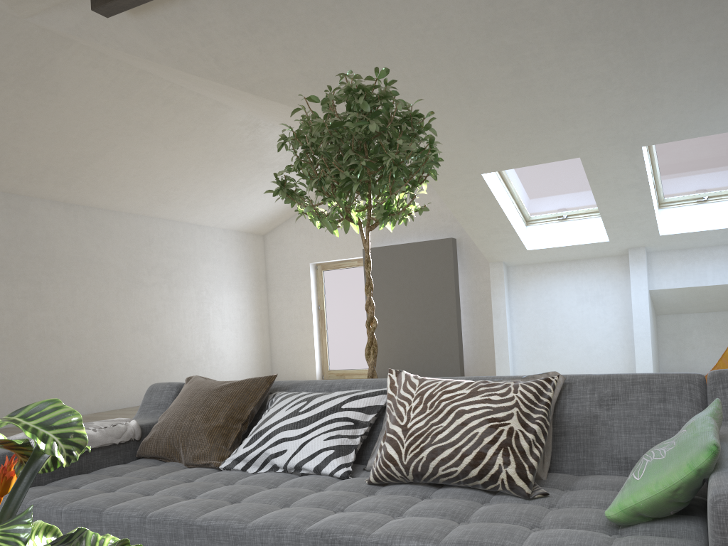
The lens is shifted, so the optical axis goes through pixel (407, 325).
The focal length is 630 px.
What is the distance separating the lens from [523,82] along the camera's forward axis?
544 centimetres

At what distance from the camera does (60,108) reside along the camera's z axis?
6532 millimetres

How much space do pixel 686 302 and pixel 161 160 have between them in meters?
7.09

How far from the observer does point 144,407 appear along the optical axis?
2.81 meters

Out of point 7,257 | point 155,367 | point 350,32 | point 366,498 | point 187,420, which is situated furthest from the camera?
point 155,367

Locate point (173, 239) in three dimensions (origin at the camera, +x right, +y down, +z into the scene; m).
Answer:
(-3.63, -1.33, 9.80)

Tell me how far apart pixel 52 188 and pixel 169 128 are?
1.67 m

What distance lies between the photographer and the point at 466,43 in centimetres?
510

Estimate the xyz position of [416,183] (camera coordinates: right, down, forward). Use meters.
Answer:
(0.04, -0.64, 2.86)

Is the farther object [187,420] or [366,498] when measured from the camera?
[187,420]

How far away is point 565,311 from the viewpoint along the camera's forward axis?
8546 millimetres

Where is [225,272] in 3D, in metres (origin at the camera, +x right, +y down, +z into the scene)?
(-3.12, -0.90, 10.80)

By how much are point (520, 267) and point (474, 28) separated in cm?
429

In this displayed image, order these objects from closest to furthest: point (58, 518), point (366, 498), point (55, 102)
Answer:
point (366, 498) → point (58, 518) → point (55, 102)

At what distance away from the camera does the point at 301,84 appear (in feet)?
18.9

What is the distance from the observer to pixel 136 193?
8655 mm

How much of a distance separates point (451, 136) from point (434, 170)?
11.5 ft

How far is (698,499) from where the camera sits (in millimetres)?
1547

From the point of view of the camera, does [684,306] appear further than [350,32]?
Yes

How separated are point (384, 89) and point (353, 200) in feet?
1.52

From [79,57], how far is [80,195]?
2602 mm

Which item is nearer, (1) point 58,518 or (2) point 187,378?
(1) point 58,518

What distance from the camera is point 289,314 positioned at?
11579 millimetres
